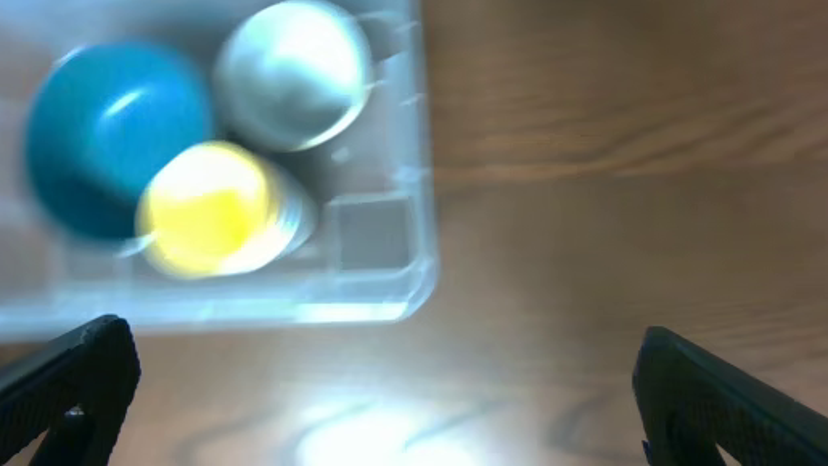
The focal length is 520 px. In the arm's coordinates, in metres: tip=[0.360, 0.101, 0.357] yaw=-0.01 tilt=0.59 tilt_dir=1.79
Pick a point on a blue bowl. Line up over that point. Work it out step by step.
Blue bowl: at (122, 113)
Where the gripper would land: (444, 274)
Error right in the image ≈ -0.279 m
Error up in the image ≈ 0.140 m
Image right, in the arm's axes = (cos(yaw), sin(yaw)) = (cos(-0.01), sin(-0.01)) = (1.000, -0.010)
Image up, in the arm's axes = (-sin(yaw), cos(yaw)) = (0.010, 1.000)
Move = error right × image right + error up × image up = -0.279 × (1.000, -0.010) + 0.140 × (0.010, 1.000) = (-0.278, 0.143) m
New position = tip + move = (0.360, 0.101) + (-0.278, 0.143) = (0.082, 0.244) m
Length of the move = √((-0.278)² + 0.143²) = 0.313 m
Already lined up (within 0.02 m)? 0.313 ≥ 0.02, so no
